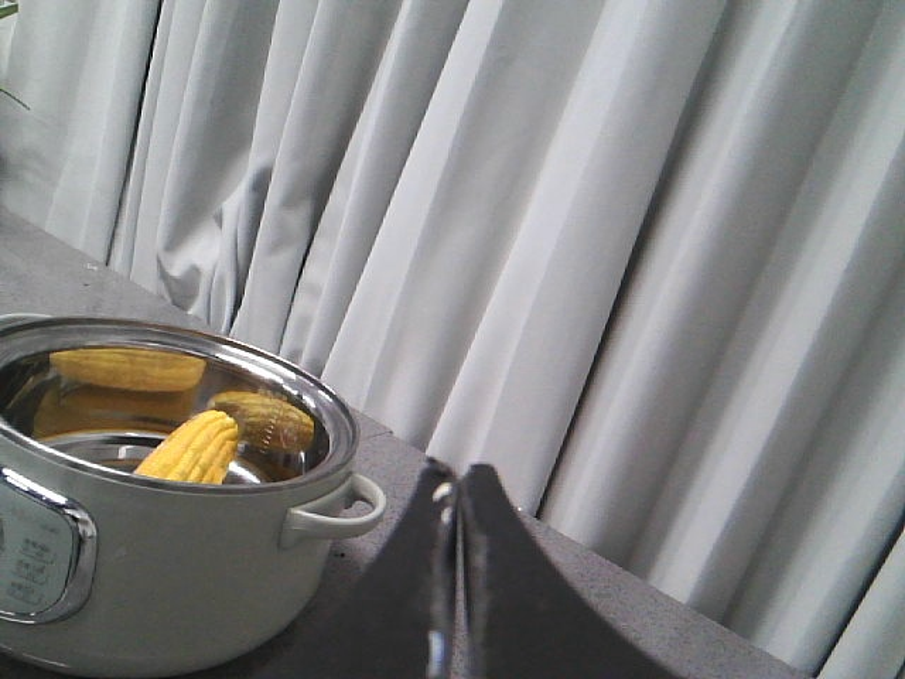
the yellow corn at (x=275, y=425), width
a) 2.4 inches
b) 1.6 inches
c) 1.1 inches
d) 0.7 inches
b
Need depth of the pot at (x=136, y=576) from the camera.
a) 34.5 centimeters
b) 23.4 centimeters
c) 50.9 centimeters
a
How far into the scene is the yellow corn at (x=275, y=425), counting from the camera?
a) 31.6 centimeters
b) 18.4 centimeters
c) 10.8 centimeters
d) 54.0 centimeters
d
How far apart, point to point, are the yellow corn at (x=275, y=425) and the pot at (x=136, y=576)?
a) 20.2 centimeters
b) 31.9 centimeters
a
